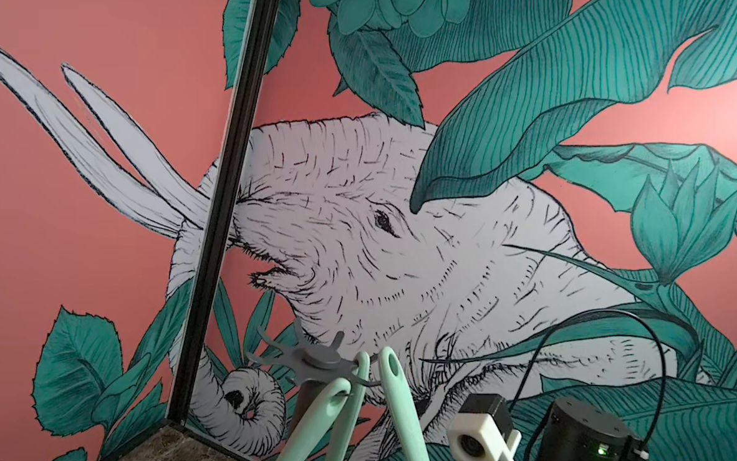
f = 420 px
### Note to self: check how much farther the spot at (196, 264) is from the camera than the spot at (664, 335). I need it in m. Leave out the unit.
0.140

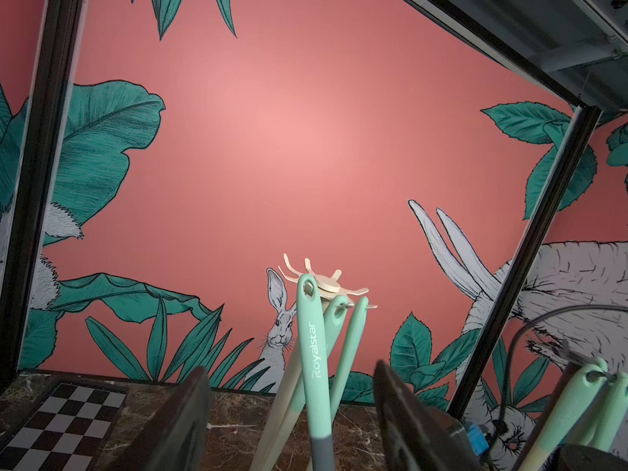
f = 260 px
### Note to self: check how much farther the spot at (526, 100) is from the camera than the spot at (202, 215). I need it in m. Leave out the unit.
0.242

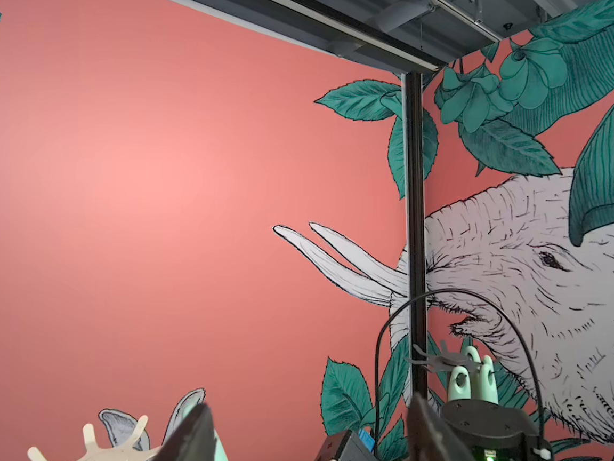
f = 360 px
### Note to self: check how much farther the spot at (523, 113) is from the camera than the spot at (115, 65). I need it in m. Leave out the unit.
0.201

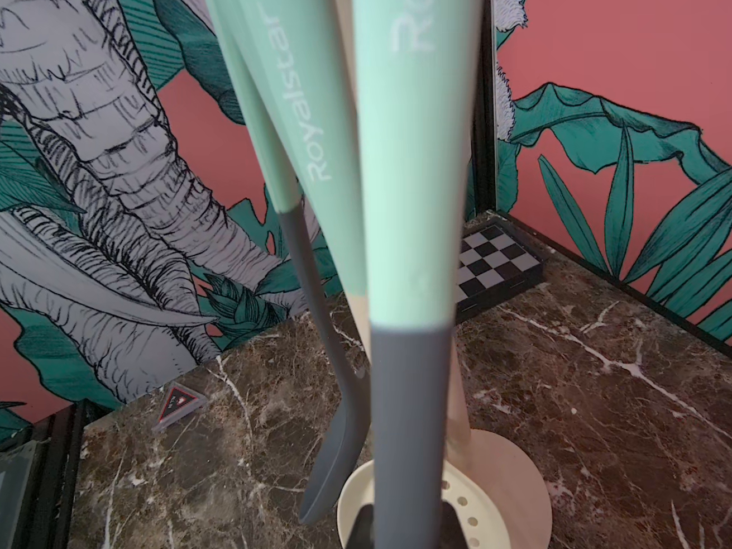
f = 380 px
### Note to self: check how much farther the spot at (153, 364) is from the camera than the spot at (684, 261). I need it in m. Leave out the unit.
0.192

